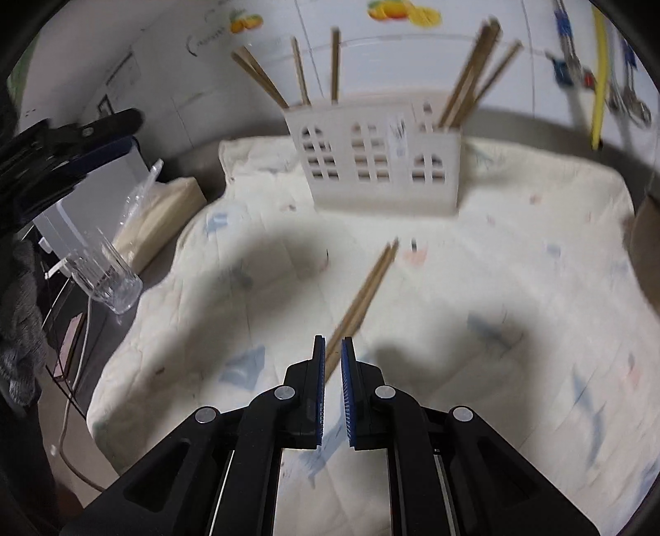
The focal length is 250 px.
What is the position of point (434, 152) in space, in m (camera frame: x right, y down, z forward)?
(0.106, -0.129, 0.217)

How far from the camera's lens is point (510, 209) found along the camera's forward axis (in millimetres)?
257

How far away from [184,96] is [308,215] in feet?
1.319

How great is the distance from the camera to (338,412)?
15.8 cm

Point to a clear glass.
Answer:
(109,276)

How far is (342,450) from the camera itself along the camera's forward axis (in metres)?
0.139

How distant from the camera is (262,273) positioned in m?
0.273

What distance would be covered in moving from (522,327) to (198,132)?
0.628 meters

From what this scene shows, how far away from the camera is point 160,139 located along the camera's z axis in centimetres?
45.8

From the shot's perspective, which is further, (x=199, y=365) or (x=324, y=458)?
(x=199, y=365)

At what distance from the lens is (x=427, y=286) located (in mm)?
214

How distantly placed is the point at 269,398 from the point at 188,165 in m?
0.583

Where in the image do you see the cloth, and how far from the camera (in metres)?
(516, 247), 0.217 metres

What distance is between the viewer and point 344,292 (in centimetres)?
23.2

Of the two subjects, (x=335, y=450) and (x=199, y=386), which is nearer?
(x=335, y=450)

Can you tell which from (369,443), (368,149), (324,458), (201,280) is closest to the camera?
(369,443)

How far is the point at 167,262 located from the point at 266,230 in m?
0.199

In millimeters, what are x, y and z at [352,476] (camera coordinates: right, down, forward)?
(15, 124, 125)

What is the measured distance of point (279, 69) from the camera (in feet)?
0.976
